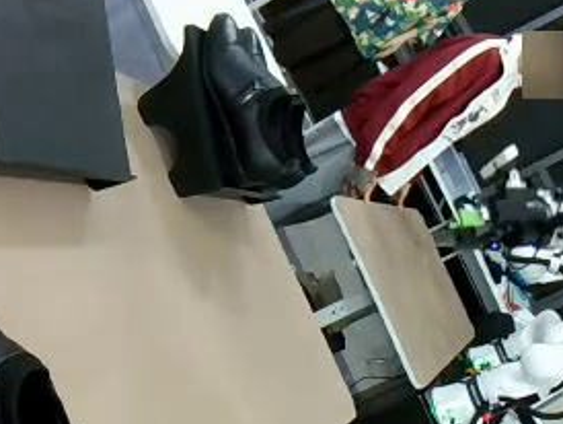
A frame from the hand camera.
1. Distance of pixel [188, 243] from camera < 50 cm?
no
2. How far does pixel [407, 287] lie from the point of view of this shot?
235.0 cm or so.
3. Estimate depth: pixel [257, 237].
It's about 120.1 cm away.
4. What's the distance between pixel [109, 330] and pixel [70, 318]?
Looks like 5.5 cm.
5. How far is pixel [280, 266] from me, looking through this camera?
Pixel [280, 266] sits about 121.9 cm away.
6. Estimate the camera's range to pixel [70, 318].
The depth is 69.3 cm.
